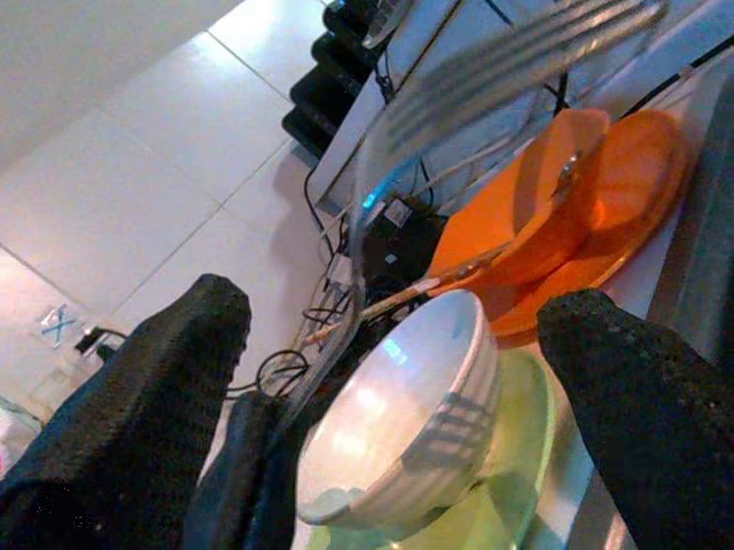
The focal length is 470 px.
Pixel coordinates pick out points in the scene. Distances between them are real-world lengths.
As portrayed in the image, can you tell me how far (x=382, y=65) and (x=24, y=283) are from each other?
672 millimetres

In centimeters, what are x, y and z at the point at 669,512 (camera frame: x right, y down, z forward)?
(4.3, 3.6, 6.5)

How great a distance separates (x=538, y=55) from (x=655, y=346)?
0.156 ft

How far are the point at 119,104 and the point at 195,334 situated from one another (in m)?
0.941

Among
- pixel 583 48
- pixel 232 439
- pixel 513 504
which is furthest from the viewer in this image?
pixel 513 504

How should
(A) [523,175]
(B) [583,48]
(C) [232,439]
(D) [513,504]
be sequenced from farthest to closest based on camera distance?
(A) [523,175] > (D) [513,504] > (C) [232,439] > (B) [583,48]

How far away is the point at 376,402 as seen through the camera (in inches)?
12.85

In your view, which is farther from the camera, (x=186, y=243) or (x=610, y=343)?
(x=186, y=243)

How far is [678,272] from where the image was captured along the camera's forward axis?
0.776 feet

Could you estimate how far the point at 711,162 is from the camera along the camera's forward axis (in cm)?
27.6

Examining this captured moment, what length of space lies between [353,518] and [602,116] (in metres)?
0.294

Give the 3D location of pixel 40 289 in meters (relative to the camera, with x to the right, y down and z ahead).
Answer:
(-0.542, 0.041, 0.744)

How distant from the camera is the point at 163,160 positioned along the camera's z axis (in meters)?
0.844

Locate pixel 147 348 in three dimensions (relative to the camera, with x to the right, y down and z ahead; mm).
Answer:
(-34, 13, 69)

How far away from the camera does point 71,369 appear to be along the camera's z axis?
2.403 ft

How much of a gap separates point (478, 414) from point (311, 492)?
124mm

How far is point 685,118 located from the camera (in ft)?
1.089

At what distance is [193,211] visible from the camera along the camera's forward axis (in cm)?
83.6

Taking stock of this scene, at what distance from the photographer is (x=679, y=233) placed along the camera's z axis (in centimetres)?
25.6

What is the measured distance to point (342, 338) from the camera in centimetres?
11.5

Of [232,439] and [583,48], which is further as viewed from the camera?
[232,439]

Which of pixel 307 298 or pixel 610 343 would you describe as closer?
pixel 610 343
